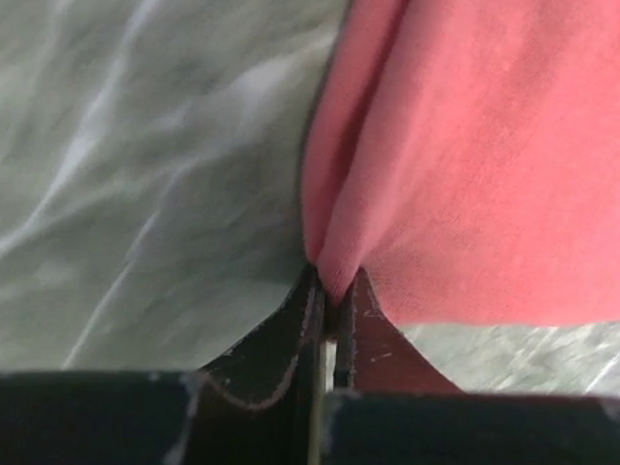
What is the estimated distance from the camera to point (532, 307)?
0.196m

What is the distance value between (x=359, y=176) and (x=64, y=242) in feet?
0.211

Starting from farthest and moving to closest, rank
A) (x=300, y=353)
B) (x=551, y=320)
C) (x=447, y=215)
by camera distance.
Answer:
(x=551, y=320), (x=447, y=215), (x=300, y=353)

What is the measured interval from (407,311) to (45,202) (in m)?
0.102

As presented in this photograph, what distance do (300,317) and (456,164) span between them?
2.57 inches

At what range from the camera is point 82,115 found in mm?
107

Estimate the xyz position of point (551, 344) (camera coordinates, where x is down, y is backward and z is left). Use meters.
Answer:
(0.050, -0.243, -0.107)

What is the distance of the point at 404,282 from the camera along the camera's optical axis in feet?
0.528

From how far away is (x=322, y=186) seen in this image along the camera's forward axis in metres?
0.135

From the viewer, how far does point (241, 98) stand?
118mm

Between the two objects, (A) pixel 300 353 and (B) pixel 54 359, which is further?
(B) pixel 54 359

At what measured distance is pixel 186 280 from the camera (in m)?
0.137

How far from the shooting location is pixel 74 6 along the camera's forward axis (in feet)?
0.316

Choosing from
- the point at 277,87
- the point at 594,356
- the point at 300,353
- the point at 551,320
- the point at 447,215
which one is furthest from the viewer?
the point at 594,356

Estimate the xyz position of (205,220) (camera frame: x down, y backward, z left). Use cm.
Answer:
(-0.3, -13.1, 2.3)

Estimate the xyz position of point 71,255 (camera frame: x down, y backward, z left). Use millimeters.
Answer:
(5, -121, 49)

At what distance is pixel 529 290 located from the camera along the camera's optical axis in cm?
19.0

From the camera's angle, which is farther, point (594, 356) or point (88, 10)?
point (594, 356)

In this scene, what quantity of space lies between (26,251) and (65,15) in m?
0.047

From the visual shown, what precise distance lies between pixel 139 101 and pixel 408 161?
6.2 centimetres

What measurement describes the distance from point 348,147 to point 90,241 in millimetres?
59

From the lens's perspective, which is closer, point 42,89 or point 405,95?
point 42,89

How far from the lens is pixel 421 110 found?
0.127 m
